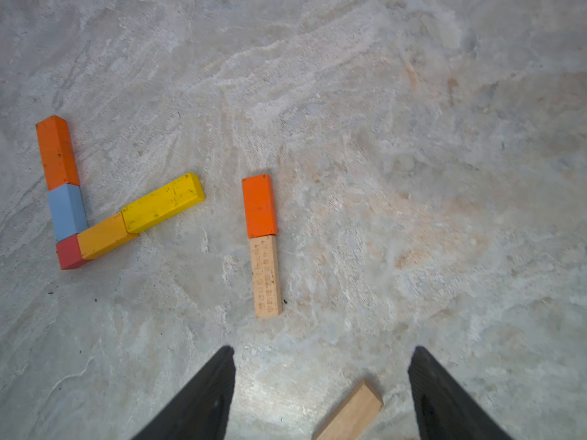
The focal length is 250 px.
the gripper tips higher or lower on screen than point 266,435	Higher.
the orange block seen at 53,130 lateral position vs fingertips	Left 33.9 cm.
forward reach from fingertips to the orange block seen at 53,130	25.3 cm.
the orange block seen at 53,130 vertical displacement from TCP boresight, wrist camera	Up 4.4 cm.
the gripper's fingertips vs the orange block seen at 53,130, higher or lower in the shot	Lower.
